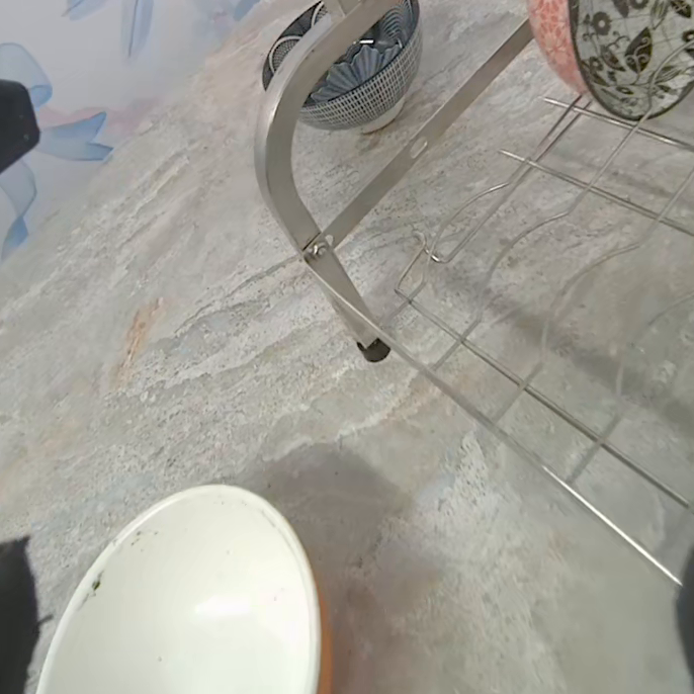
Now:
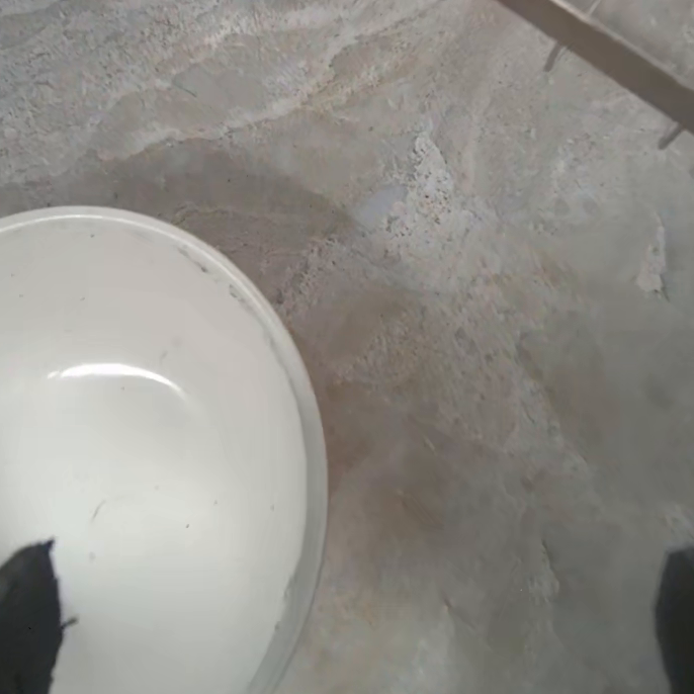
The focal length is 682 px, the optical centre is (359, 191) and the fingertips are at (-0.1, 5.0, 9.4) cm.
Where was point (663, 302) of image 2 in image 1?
[659, 576]
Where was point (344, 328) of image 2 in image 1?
[401, 588]
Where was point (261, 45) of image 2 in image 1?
[366, 375]
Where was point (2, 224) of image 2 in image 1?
[176, 494]
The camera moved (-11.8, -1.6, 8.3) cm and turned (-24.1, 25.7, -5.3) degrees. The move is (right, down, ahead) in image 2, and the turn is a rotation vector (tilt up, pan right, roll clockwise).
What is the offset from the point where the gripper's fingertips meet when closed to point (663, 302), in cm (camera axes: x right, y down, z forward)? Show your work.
In image 1: (659, 576)
Lens distortion: small
Without the rotation = (659, 576) rotated by (24.1, -25.7, 5.3) degrees = (299, 246)
Disparity in x = 299 − 663 = -364 px
Pixels from centre = 299 − 359 = -60 px
Depth = (focal length × move right − pixels from centre × move ahead) ÷ disparity = (682 × (-11.8) − (-60) × 8.3) ÷ (-364) = (-8047.6 − (-498)) ÷ (-364) = -7549.6 ÷ (-364) = 20.7 cm
Right of the camera ≈ 9.3 cm
Down from the camera ≈ 3.2 cm
Offset = (right, down, depth) − fingertips = (9.3, 3.2, 20.7) − (-0.1, 5.0, 9.4) = (9.4, -1.8, 11.3) cm
Between the fingers? no
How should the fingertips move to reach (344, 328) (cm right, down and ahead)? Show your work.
In image 1: (401, 588)
Lens distortion: small
Without the rotation = (401, 588) rotated by (24.1, -25.7, 5.3) degrees = (70, 265)
Disparity in x = 70 − 344 = -274 px
Pixels from centre = 70 − 359 = -289 px
Depth = (focal length × move right − pixels from centre × move ahead) ÷ disparity = (682 × (-11.8) − (-289) × 8.3) ÷ (-274) = (-8047.6 − (-2398.7)) ÷ (-274) = -5648.9 ÷ (-274) = 20.6 cm
Right of the camera ≈ -0.5 cm
Down from the camera ≈ 3.9 cm
Offset = (right, down, depth) − fingertips = (-0.5, 3.9, 20.6) − (-0.1, 5.0, 9.4) = (-0.4, -1.1, 11.2) cm
Between the fingers? no
